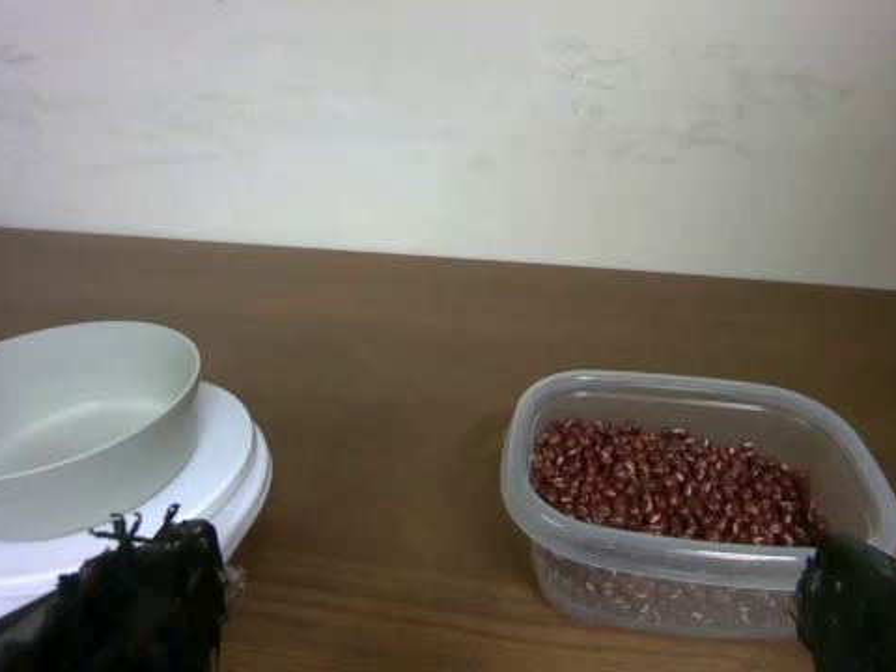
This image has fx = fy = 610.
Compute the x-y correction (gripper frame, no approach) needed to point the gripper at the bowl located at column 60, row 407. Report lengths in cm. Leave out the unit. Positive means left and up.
[24.2, -9.4]
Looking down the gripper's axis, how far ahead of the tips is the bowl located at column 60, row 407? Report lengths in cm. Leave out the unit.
19.6
